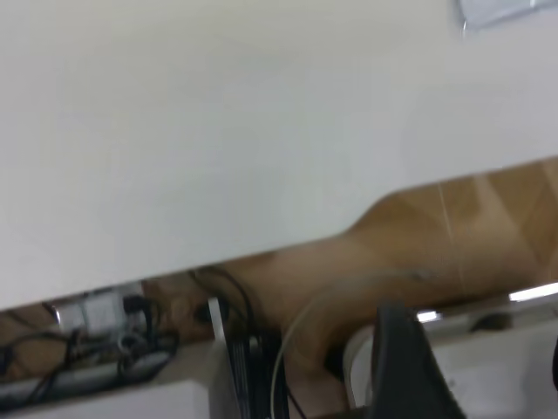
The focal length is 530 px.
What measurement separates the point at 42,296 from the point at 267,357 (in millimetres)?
1100

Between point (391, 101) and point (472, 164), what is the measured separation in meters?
0.08

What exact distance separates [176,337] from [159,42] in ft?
3.72

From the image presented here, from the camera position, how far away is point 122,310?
1.39 meters

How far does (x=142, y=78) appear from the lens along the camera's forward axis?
424mm

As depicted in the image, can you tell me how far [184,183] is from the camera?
422mm

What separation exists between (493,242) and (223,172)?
1.23 metres

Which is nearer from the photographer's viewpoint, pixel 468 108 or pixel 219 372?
pixel 468 108

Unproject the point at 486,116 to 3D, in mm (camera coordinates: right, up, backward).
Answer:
(163, 80, -435)

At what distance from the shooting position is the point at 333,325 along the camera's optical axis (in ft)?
4.83

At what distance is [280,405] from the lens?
141.9cm

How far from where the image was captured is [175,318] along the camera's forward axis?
4.725 ft

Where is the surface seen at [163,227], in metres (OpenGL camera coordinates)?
(-0.095, -0.009, -0.419)

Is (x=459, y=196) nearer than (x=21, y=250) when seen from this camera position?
No

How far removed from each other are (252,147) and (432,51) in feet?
0.54

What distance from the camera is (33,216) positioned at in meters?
0.41

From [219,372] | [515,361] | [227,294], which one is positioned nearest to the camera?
[515,361]

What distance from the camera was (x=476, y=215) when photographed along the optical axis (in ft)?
4.85

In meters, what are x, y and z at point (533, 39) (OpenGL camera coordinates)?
(0.202, 0.143, -0.439)

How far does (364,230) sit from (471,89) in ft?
3.49

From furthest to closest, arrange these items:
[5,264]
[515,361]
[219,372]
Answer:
[219,372] → [515,361] → [5,264]

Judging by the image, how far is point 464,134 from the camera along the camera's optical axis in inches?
17.08
